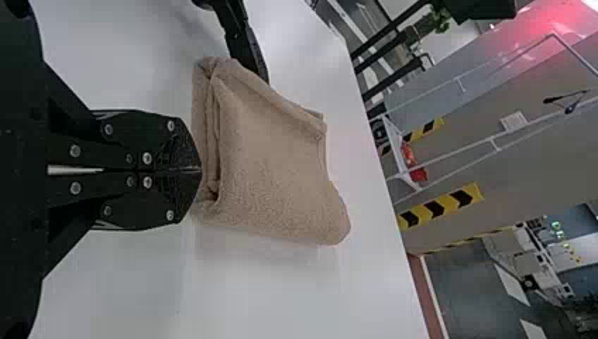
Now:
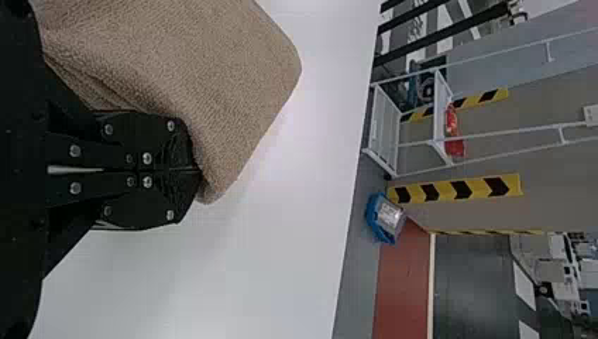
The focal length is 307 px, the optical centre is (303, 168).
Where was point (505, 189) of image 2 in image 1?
[469, 199]
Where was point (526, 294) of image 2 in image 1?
[516, 292]
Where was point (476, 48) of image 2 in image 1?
[404, 93]
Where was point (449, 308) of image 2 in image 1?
[459, 325]
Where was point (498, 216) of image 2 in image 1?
[471, 223]
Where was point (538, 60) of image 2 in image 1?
[455, 92]
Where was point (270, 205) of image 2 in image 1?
[366, 238]
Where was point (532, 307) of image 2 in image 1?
[526, 303]
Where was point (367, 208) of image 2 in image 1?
hidden
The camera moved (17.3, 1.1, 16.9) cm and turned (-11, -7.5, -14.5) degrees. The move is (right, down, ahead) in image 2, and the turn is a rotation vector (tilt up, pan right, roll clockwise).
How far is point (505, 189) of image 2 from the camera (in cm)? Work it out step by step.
Match in image 1: (469, 199)
Lens distortion: small
Corrected for the turn = (469, 199) rotated by (11, 7.5, 14.5) degrees = (515, 189)
Parallax in x = 515 - 505 = 10 px
Pixels from centre = 515 - 303 = 212 px
Depth = (focal length * move right - pixels from centre * move ahead) / parallax = (307 * 17.3 - 212 * 16.9) / 10 = (5311.1 - 3582.8) / 10 = 1728.3 / 10 = 172.8 cm
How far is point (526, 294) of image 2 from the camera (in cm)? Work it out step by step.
Match in image 1: (516, 292)
Lens distortion: small
Corrected for the turn = (516, 292) rotated by (11, 7.5, 14.5) degrees = (529, 291)
Parallax in x = 529 - 526 = 3 px, too small to triangulate
Depth: about 590.6 cm
